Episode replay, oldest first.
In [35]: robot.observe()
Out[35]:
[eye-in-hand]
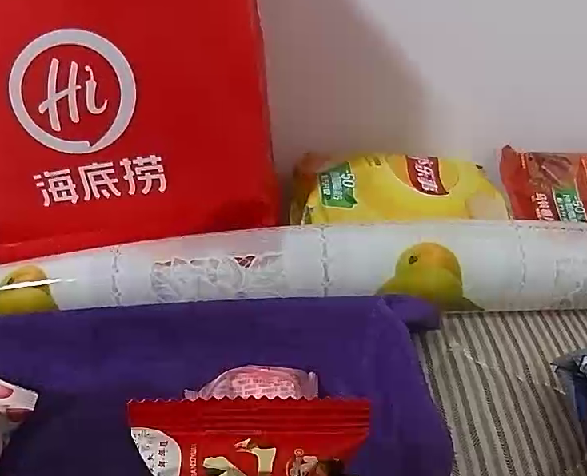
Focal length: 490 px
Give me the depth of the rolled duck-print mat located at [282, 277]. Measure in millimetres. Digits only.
278
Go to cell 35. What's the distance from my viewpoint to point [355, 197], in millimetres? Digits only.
354
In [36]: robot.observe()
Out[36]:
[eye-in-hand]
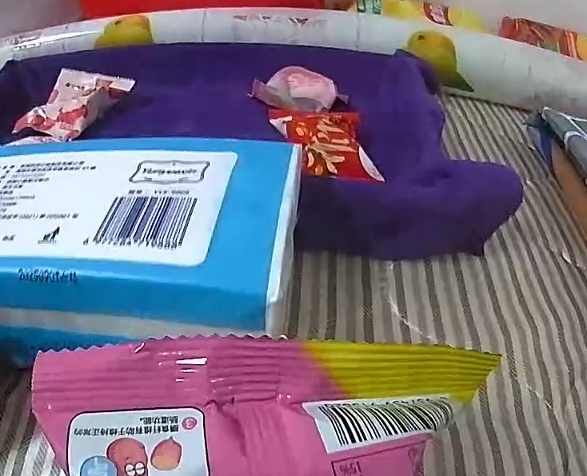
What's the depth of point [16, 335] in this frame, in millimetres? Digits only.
158
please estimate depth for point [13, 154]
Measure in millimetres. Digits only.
194
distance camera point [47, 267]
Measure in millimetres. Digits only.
141
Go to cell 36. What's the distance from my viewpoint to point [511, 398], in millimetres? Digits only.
179
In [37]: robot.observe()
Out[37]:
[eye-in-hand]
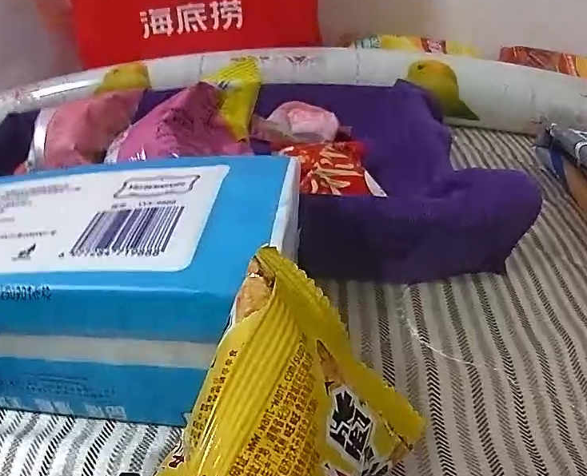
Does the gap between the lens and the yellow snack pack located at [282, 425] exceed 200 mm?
no
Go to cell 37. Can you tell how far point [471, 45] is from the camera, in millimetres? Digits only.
522
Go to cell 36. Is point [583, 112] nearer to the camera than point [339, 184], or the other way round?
point [339, 184]
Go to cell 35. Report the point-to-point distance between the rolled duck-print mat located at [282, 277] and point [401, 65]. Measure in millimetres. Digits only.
227
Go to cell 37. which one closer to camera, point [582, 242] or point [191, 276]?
point [191, 276]
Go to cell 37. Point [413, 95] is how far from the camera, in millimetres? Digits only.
333
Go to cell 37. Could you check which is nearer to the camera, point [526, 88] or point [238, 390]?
point [238, 390]
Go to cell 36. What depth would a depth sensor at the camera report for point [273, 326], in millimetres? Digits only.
145
